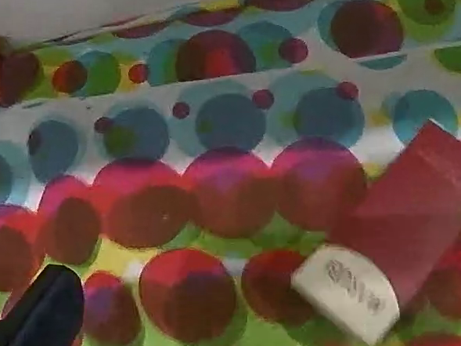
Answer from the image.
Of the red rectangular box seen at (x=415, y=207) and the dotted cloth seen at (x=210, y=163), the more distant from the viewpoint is the dotted cloth.
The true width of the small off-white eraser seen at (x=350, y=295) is 2 cm.
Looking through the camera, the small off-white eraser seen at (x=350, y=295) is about 12 cm away.
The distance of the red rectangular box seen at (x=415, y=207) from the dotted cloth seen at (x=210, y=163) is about 7 cm.
